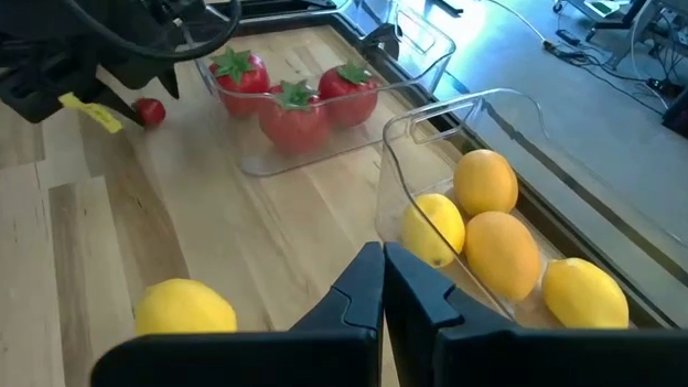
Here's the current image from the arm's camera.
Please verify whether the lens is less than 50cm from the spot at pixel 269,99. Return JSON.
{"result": true}
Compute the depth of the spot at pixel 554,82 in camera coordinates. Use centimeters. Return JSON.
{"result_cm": 240.4}
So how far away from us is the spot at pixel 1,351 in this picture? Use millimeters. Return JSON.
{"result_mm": 242}
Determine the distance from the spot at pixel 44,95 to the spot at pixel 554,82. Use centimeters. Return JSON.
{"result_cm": 278.9}
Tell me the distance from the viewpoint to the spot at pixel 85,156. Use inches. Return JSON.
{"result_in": 14.2}
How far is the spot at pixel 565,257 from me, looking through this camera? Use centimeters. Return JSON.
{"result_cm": 33.8}
